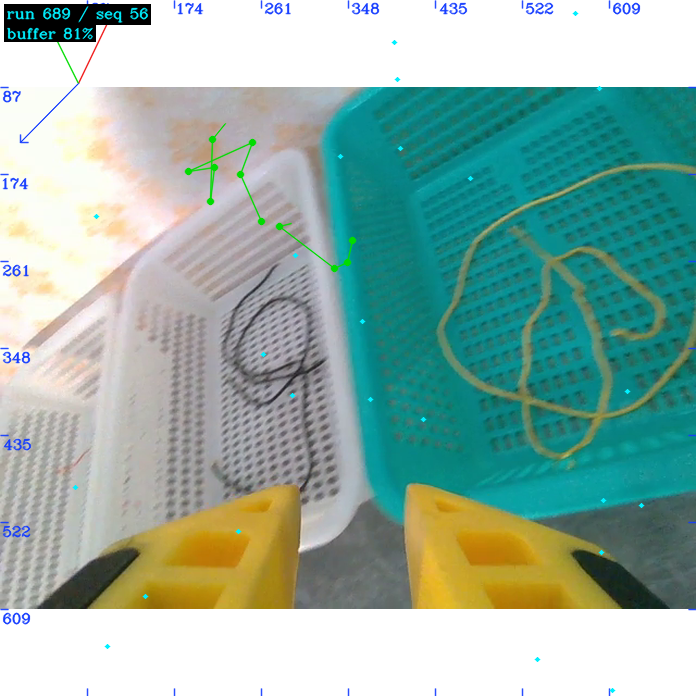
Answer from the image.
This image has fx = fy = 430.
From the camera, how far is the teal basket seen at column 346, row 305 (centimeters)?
Around 29 cm.
